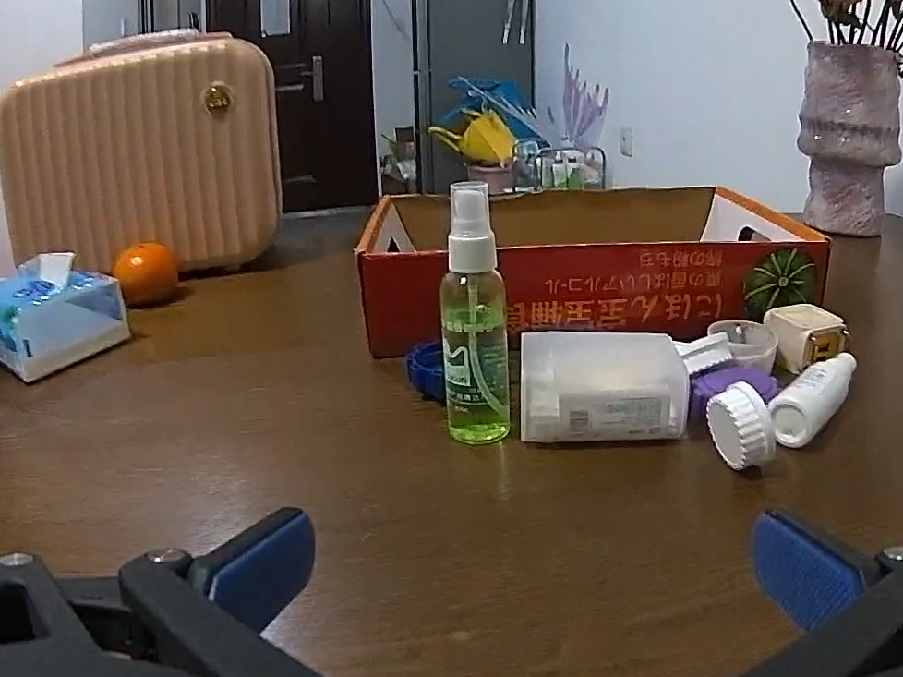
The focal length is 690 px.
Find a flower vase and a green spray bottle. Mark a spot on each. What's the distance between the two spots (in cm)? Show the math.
Flower vase: pixel (849, 108), depth ≈ 72.2 cm
Green spray bottle: pixel (475, 320), depth ≈ 32.2 cm
Offset across the image ≈ 48.0 cm
Depth offset = 72.2 - 32.2 = 40.0 cm
Total distance = sqrt(offset across the image^2 + depth offset^2) = sqrt(48.0^2 + 40.0^2) = 62.5 cm
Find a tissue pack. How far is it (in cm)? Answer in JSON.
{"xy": [39, 320], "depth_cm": 40.4}
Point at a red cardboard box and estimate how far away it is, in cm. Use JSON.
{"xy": [619, 258], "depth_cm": 43.8}
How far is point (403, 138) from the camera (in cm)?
427.3
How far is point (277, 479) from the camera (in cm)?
31.1
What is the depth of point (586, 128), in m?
2.423
